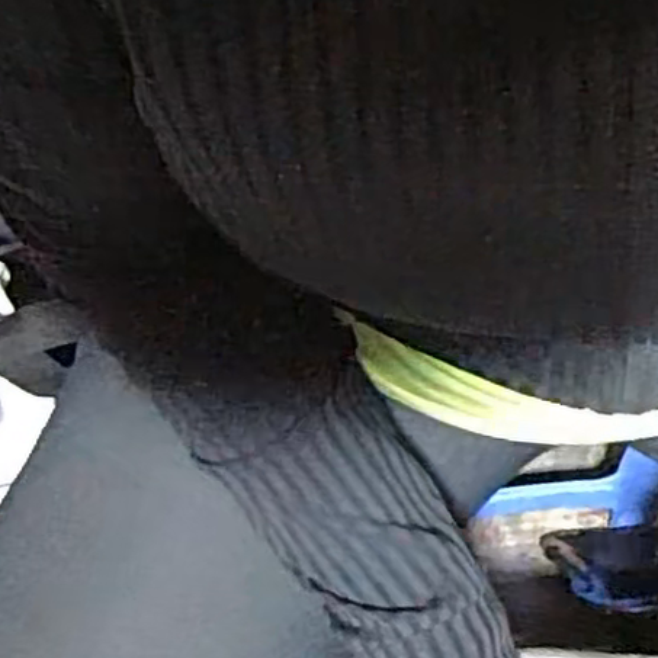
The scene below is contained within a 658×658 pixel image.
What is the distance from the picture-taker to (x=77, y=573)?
0.41 meters

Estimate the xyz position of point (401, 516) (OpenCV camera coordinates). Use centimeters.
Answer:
(3.0, 7.8, 39.5)

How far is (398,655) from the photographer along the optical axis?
379mm

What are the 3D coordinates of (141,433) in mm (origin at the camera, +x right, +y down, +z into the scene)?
(-82, 47, 430)

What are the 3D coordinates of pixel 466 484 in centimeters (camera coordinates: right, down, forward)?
(7.0, 8.0, 48.9)

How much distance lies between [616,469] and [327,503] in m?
0.42

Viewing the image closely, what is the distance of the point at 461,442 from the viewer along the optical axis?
1.588 feet

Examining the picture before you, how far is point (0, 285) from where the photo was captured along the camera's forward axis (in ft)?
1.89

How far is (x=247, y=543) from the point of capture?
1.324 ft

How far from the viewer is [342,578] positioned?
0.39m

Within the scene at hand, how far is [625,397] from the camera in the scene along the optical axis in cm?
36.2

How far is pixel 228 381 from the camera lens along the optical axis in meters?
0.39

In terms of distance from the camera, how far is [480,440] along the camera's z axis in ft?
1.61
